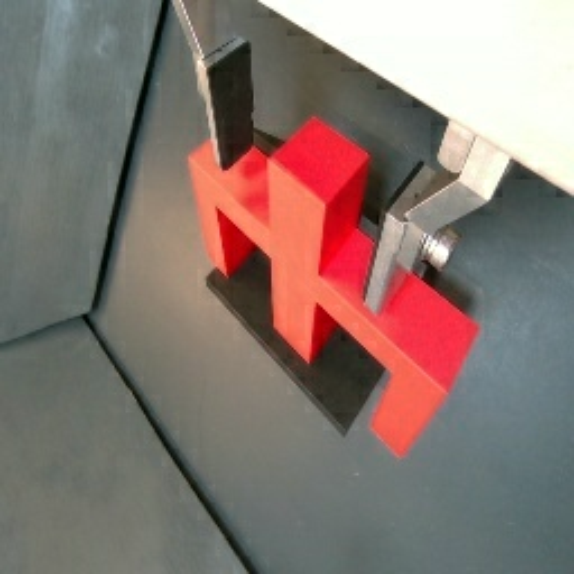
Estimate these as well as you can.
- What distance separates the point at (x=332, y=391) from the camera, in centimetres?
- around 20.5 cm
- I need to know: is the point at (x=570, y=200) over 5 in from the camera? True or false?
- true
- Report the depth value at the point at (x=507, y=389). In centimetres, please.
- around 18.5 cm
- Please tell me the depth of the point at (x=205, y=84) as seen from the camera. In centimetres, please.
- around 13.9 cm
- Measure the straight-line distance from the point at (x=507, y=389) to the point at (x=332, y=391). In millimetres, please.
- around 93 mm
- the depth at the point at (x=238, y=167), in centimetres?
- around 19.0 cm
